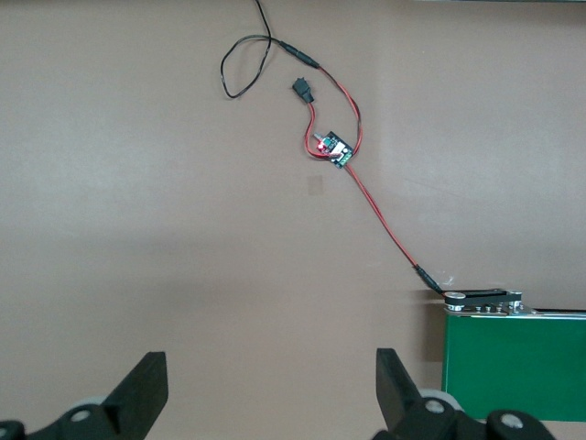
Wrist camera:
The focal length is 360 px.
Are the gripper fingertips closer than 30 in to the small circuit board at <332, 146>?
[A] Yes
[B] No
A
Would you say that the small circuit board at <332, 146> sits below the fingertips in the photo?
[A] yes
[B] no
B
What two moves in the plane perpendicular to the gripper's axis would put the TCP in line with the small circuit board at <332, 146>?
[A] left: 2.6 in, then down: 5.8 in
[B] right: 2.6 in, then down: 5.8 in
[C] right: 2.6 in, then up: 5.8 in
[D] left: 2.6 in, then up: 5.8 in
C
